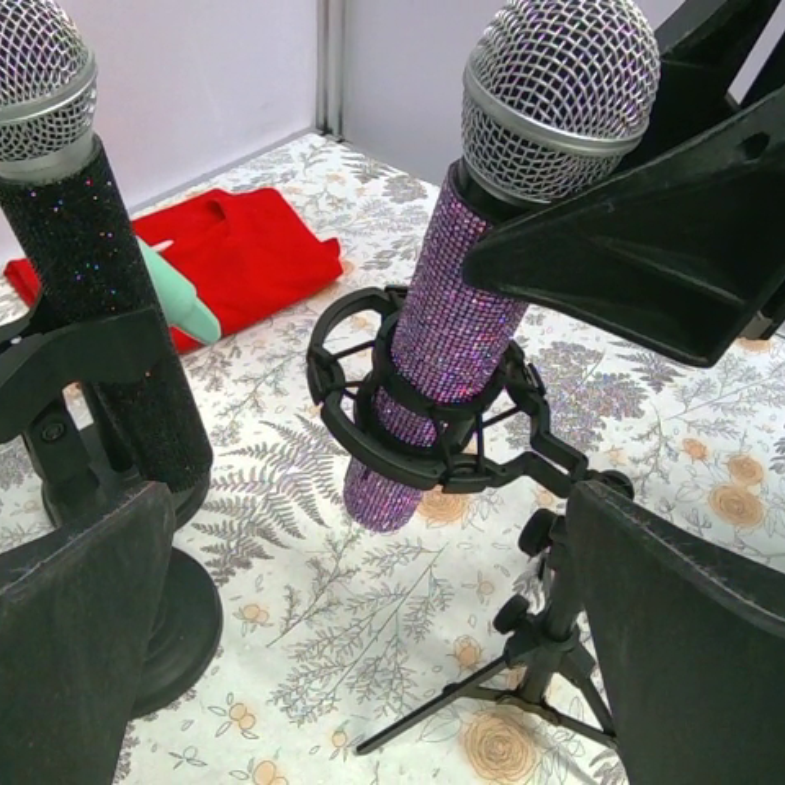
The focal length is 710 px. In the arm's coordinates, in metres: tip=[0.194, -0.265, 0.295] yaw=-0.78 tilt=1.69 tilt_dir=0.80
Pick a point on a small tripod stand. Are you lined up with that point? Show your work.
Small tripod stand: pixel (547, 650)
Going straight down, the gripper lands: below the picture
Gap right in the picture ≈ 0.092 m
Gap up in the picture ≈ 0.065 m
Picture right, in the arm's axes = (cos(yaw), sin(yaw)) = (cos(-0.78), sin(-0.78)) = (0.711, -0.703)
Picture up, in the arm's axes = (-sin(yaw), cos(yaw)) = (0.703, 0.711)
Move = gap right * picture right + gap up * picture up = 0.092 * (0.711, -0.703) + 0.065 * (0.703, 0.711) = (0.111, -0.018) m
New position = tip + move = (0.194, -0.265) + (0.111, -0.018) = (0.305, -0.283) m
Length of the move = sqrt(0.111^2 + (-0.018)^2) = 0.112 m
Lined up (within 0.02 m)? 0.112 >= 0.02, so no
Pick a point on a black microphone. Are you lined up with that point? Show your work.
Black microphone: pixel (2, 64)
Going straight down, the gripper lands: below the picture
Gap right in the picture ≈ -0.108 m
Gap up in the picture ≈ 0.110 m
Picture right, in the arm's axes = (cos(yaw), sin(yaw)) = (cos(-0.78), sin(-0.78)) = (0.711, -0.703)
Picture up, in the arm's axes = (-sin(yaw), cos(yaw)) = (0.703, 0.711)
Move = gap right * picture right + gap up * picture up = -0.108 * (0.711, -0.703) + 0.110 * (0.703, 0.711) = (0.001, 0.154) m
New position = tip + move = (0.194, -0.265) + (0.001, 0.154) = (0.195, -0.111) m
Length of the move = sqrt(0.001^2 + 0.154^2) = 0.154 m
Lined up (within 0.02 m)? 0.154 >= 0.02, so no
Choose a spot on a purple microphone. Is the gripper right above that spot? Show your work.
Purple microphone: pixel (561, 74)
Going straight down, the gripper lands: below the picture
Gap right in the picture ≈ 0.041 m
Gap up in the picture ≈ 0.083 m
Picture right, in the arm's axes = (cos(yaw), sin(yaw)) = (cos(-0.78), sin(-0.78)) = (0.711, -0.703)
Picture up, in the arm's axes = (-sin(yaw), cos(yaw)) = (0.703, 0.711)
Move = gap right * picture right + gap up * picture up = 0.041 * (0.711, -0.703) + 0.083 * (0.703, 0.711) = (0.087, 0.030) m
New position = tip + move = (0.194, -0.265) + (0.087, 0.030) = (0.281, -0.235) m
Length of the move = sqrt(0.087^2 + 0.030^2) = 0.092 m
Lined up (within 0.02 m)? 0.092 >= 0.02, so no
